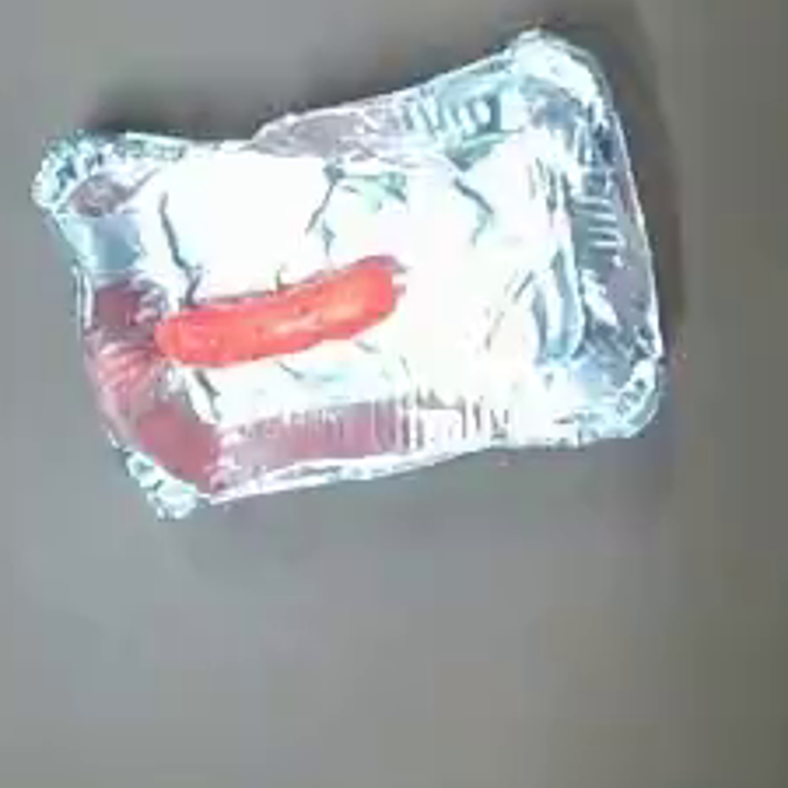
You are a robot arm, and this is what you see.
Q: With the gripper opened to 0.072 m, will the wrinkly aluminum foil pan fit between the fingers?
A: No
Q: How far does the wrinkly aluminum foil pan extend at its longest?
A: Approx. 0.227 m
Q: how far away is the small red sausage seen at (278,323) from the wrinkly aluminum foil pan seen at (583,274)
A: Approx. 0.127 m
